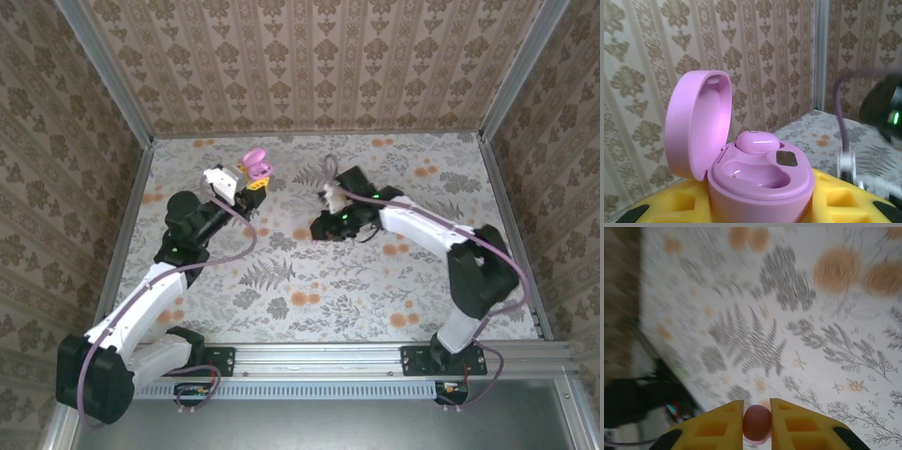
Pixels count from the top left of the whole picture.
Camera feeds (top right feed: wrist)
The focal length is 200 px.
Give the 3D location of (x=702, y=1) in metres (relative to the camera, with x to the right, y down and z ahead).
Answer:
(-0.129, -0.281, 0.497)

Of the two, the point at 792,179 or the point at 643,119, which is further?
the point at 643,119

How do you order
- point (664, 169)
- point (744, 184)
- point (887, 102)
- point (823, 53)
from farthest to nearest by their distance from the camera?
point (823, 53) > point (664, 169) > point (887, 102) > point (744, 184)

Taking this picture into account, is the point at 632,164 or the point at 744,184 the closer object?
the point at 744,184

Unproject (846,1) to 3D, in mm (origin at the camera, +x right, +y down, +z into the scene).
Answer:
(338, -402, 701)

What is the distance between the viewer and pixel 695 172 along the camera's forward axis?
0.064 metres

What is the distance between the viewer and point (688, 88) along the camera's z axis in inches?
2.30

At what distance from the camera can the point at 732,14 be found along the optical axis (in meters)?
0.559

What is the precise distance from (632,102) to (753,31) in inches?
15.63

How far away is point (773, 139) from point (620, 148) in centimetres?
50.1

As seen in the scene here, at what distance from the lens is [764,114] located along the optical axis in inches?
29.47

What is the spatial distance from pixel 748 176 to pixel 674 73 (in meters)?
0.487

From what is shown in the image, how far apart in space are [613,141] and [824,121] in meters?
0.686

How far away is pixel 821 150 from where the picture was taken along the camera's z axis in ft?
2.022

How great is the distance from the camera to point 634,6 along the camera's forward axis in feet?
1.361

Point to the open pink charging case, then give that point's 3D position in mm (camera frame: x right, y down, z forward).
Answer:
[760, 187], at (2, 23, 60)

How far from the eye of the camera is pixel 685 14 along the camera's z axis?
481 mm

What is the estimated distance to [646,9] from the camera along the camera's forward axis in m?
0.428
